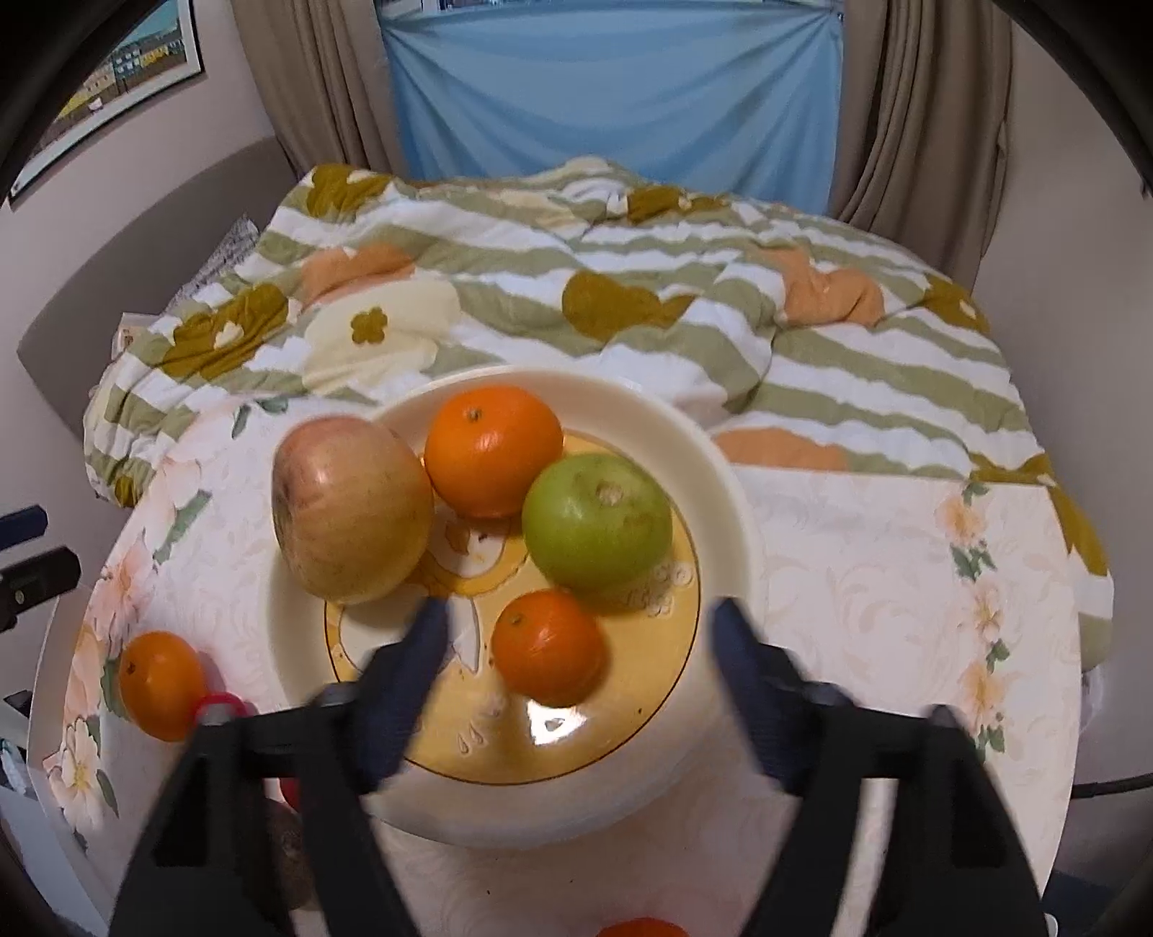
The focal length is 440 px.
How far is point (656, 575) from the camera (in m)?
0.171
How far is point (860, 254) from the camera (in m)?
0.677
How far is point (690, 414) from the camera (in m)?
0.422
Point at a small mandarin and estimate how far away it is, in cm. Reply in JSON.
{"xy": [548, 646], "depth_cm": 12.9}
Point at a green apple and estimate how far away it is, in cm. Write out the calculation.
Pixel: (597, 521)
Edges: (543, 469), (646, 577)
Span in pixels = sqrt((646 - 543)^2 + (577 - 469)^2) = 149 px
Real span: about 4.9 cm
Distance = focal length * real span / span in pixels = 440 * 4.9 / 149 = 14.5 cm
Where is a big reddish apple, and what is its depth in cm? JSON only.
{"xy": [352, 499], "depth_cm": 12.7}
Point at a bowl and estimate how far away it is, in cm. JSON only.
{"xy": [728, 505], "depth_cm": 15.8}
